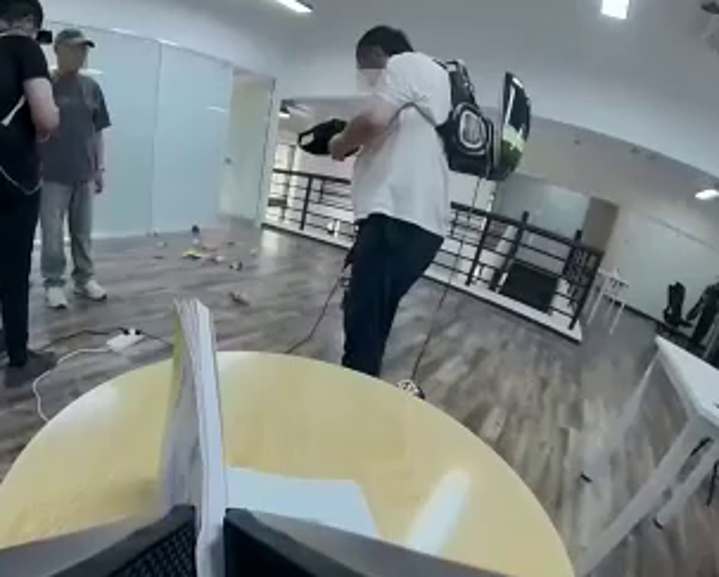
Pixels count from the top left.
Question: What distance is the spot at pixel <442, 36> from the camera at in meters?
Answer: approximately 4.36 m

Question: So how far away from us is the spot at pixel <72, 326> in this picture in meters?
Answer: approximately 1.61 m

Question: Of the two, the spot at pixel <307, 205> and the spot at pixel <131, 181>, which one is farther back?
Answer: the spot at pixel <307, 205>

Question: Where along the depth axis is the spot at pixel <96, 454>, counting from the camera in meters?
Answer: approximately 0.26 m

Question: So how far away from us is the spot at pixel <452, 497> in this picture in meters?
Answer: approximately 0.40 m

